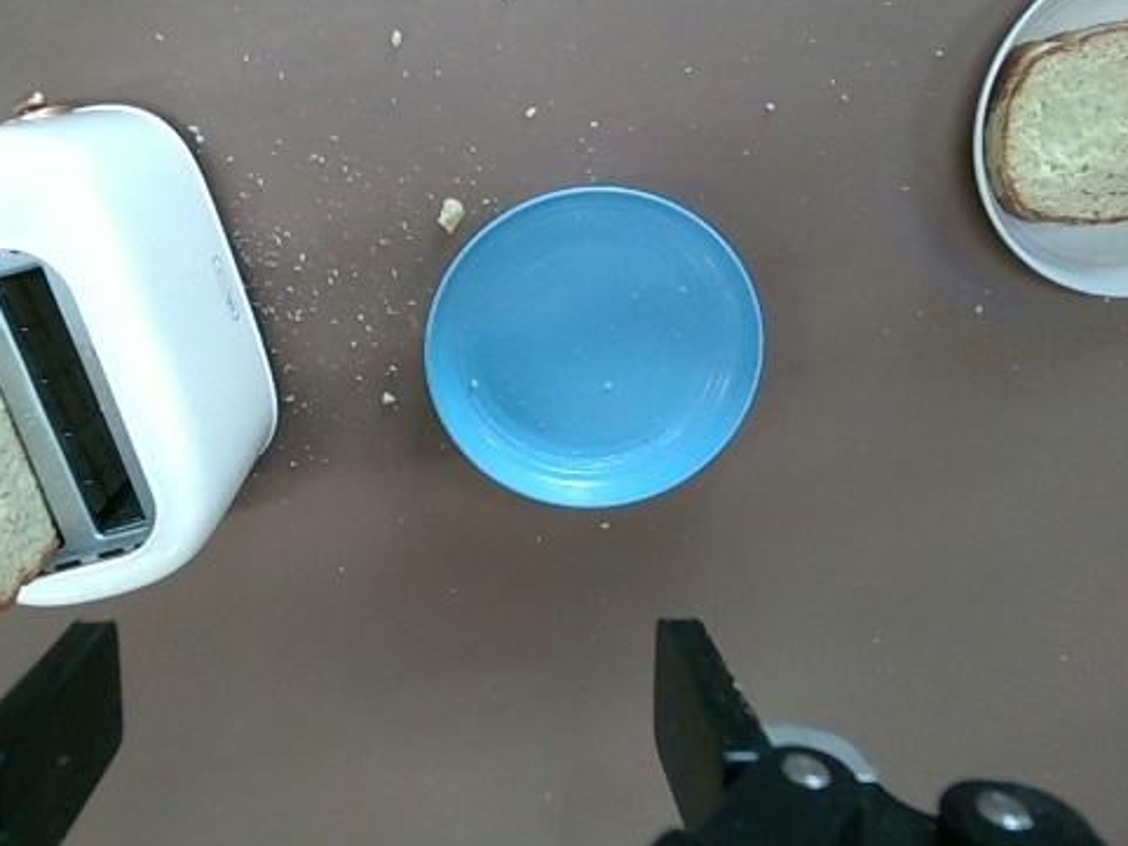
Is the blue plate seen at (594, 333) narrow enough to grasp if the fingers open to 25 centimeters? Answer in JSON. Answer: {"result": true}
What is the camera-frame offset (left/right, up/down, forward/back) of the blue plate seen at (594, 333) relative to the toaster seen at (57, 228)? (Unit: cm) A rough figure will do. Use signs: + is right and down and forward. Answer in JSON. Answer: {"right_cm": 25, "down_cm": 5, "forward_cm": 17}
